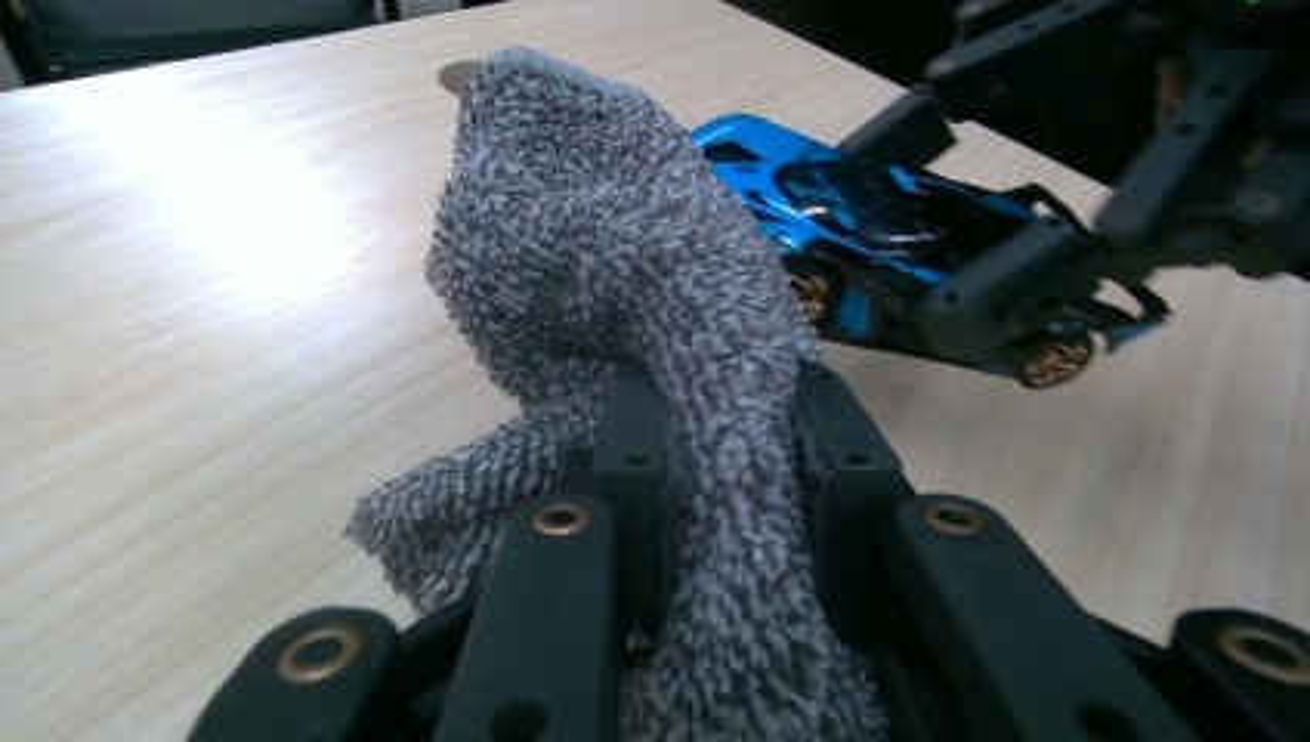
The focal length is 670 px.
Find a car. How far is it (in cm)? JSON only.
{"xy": [885, 230], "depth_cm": 17.1}
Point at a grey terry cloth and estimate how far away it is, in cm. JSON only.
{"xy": [604, 261], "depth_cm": 10.1}
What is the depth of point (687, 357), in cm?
9.2
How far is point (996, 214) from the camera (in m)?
0.178
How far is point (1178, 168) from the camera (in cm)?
14.1
